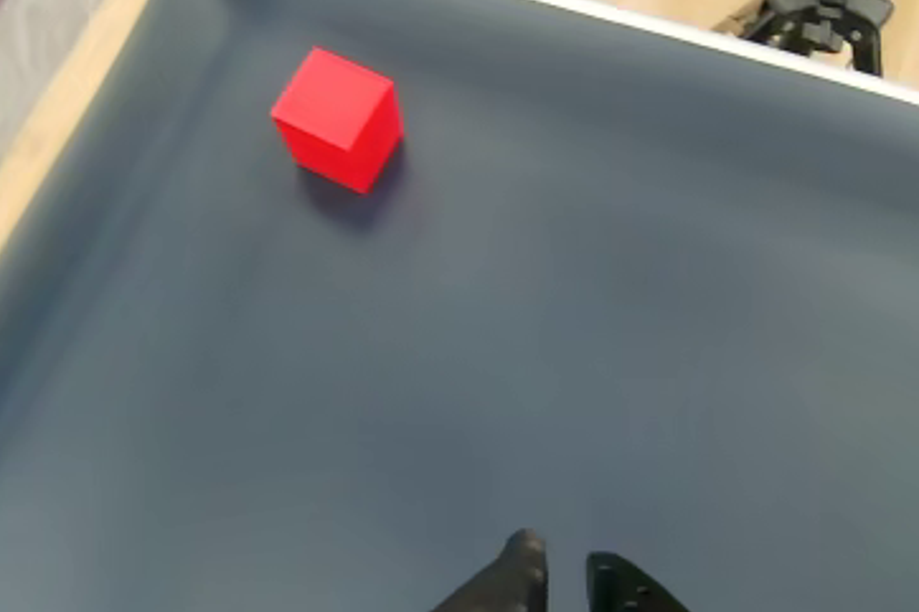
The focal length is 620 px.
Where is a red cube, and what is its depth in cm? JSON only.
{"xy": [338, 118], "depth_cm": 20.3}
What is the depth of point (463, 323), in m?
0.214
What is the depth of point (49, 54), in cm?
121.8
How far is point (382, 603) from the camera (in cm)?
19.4
